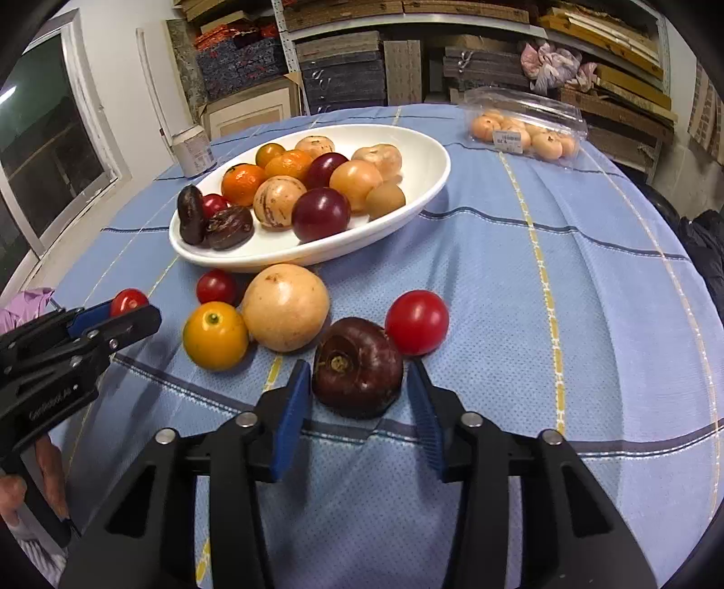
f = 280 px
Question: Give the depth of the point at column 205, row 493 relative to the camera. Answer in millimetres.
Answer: The depth is 98 millimetres.

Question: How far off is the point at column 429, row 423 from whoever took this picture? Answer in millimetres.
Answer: It's roughly 84 millimetres from the lens.

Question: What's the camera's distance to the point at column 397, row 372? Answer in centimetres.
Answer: About 10.9 centimetres from the camera.

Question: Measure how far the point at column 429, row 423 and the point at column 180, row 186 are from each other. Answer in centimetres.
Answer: My estimate is 50.3 centimetres.

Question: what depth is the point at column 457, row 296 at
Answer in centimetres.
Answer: Looks like 15.2 centimetres.

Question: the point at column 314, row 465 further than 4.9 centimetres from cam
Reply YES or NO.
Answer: YES

